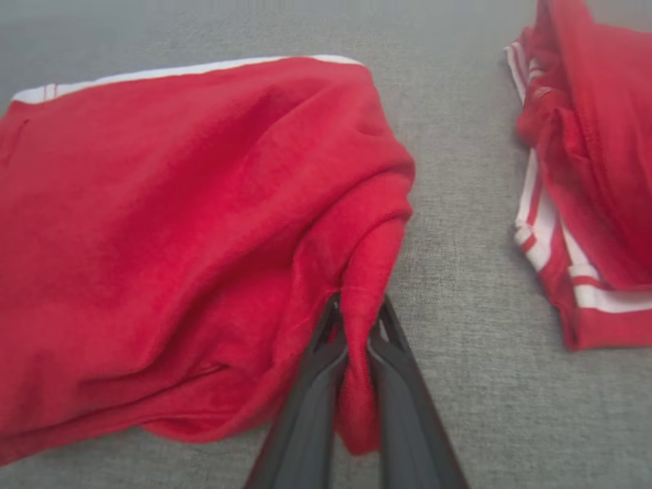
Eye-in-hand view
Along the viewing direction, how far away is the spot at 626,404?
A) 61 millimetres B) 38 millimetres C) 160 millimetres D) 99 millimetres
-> D)
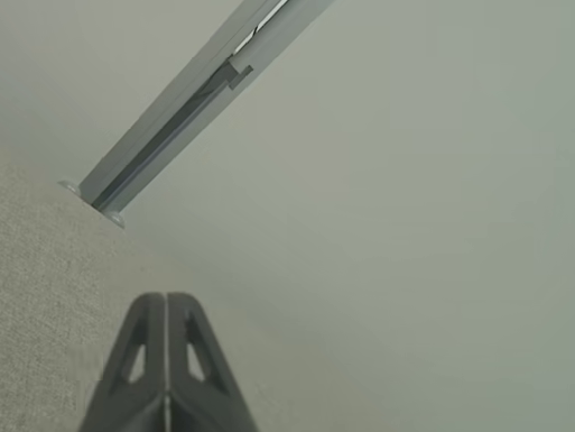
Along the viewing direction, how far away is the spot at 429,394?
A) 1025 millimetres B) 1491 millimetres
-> A)
